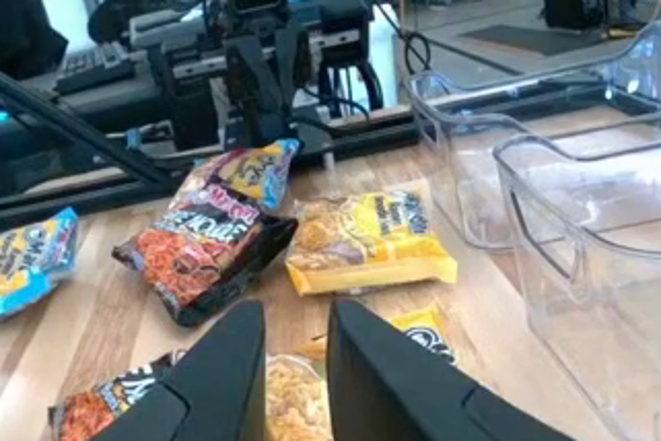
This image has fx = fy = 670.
<question>right of the claw: the yellow packet @ (365, 244)?</question>
<answer>yes</answer>
<question>How far does the arm still need to advance before the fingertips are even with the yellow packet @ (365, 244) (cm)?</question>
<answer>34.0 cm</answer>
